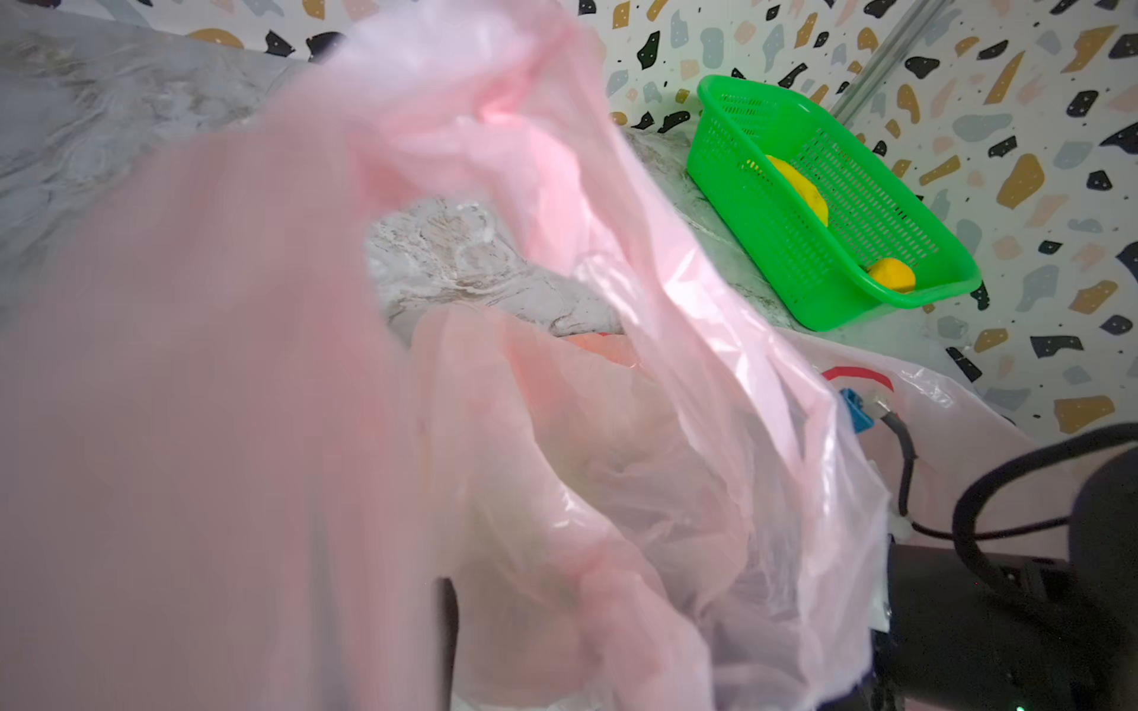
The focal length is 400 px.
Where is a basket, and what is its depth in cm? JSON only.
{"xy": [760, 119], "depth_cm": 60.4}
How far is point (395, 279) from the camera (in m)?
0.329
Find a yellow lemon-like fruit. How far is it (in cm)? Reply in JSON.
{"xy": [891, 272], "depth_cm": 50.0}
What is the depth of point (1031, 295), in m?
0.537
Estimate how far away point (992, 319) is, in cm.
57.1
